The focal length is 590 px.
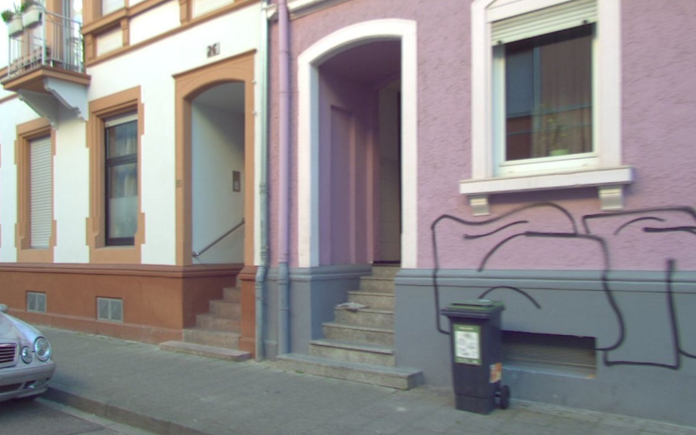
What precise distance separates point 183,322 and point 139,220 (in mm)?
2201

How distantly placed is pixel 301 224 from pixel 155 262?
297 centimetres

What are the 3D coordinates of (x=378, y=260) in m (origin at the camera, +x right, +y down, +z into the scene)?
(0.41, 0.58, 8.14)

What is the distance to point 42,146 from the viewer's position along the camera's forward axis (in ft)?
37.4

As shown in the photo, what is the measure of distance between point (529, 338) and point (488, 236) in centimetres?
99

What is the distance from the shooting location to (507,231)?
18.8ft

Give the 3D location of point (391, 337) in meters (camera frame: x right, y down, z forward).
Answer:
(0.47, 1.31, 6.59)

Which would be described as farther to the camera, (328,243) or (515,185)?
(328,243)

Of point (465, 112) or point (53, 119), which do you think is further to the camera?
point (53, 119)

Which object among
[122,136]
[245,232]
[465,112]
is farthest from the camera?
[122,136]

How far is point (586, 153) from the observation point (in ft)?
18.2

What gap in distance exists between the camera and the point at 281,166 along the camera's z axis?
7.18 m

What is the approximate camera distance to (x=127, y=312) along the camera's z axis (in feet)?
29.7

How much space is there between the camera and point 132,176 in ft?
33.3

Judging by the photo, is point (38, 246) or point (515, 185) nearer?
point (515, 185)

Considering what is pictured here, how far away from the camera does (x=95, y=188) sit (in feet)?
32.6

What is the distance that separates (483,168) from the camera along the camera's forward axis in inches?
230

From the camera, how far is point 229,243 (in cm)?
920

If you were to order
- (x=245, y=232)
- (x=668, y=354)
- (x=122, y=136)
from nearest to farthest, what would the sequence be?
(x=668, y=354) → (x=245, y=232) → (x=122, y=136)

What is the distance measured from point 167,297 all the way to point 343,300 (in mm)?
2828

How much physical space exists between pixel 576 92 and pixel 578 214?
1.51 m

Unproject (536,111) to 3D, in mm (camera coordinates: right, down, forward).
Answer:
(1892, -1045, 6259)

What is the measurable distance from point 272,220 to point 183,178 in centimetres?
188
